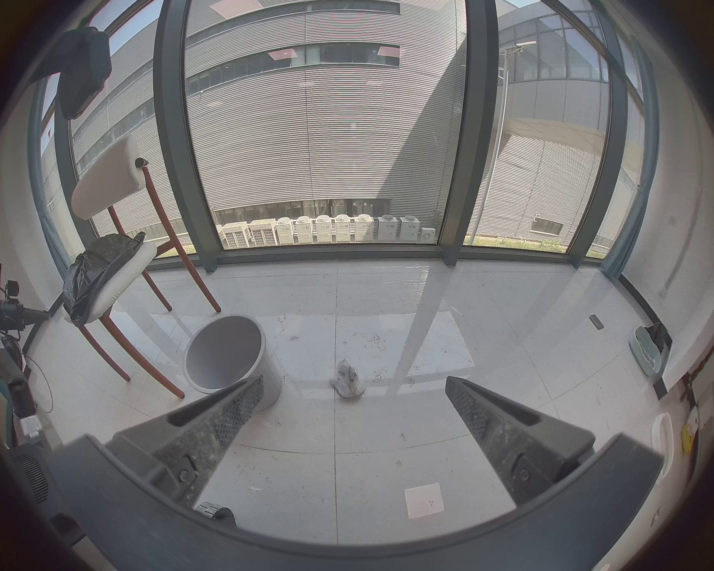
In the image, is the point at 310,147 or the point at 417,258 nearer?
the point at 310,147

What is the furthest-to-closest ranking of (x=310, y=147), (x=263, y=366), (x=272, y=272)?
(x=272, y=272), (x=310, y=147), (x=263, y=366)

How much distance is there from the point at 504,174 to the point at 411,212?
64.2 centimetres

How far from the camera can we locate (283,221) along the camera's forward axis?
1.015 metres

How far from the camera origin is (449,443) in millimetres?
420

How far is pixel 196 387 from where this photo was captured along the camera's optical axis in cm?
31.6

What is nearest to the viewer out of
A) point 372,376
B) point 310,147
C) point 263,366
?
point 263,366

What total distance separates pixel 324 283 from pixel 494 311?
86.0 cm

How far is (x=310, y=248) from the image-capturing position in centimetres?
108.3

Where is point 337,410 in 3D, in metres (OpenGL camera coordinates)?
(-0.057, -0.377, -0.509)

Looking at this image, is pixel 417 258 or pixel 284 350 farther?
pixel 417 258

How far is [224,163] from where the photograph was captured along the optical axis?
0.768 metres

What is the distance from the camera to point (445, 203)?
1.008 m

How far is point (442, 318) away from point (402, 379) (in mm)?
342

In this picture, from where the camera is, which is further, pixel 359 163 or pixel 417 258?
pixel 417 258

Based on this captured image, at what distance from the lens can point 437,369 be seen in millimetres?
607

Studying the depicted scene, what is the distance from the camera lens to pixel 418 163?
0.863 metres

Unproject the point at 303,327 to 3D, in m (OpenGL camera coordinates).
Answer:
(-0.211, -0.170, -0.741)

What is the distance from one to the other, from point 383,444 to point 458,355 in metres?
0.415

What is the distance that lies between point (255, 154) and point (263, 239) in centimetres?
48.4

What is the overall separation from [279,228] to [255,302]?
0.460m

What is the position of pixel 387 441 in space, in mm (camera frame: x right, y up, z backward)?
(87, -437, -441)

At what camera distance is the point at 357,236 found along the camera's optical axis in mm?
1111
